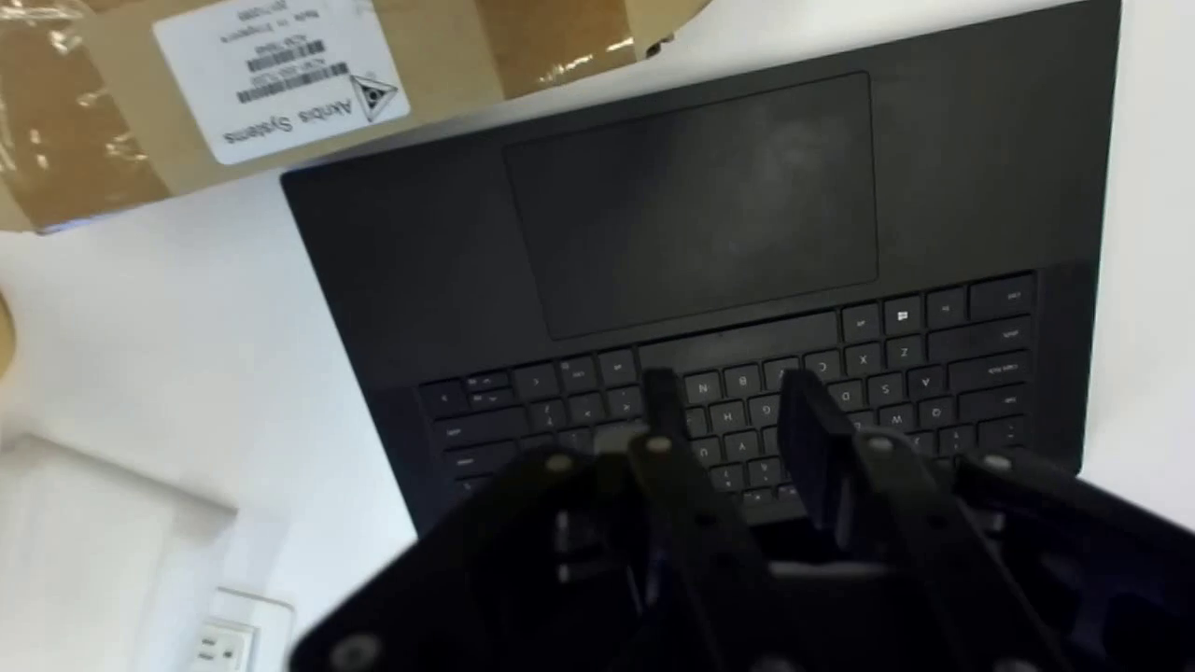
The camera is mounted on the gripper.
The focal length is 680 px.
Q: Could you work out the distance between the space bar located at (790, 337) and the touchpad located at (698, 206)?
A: 0.075 m or so.
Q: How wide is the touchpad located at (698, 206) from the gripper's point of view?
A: I'd put it at 0.087 m.
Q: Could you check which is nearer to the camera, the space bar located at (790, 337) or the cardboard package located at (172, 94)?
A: Looks like the cardboard package.
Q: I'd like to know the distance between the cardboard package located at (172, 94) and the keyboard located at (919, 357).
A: 0.321 m
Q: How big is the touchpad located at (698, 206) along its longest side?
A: 0.148 m end to end.
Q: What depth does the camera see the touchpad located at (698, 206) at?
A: Estimated at 0.289 m.
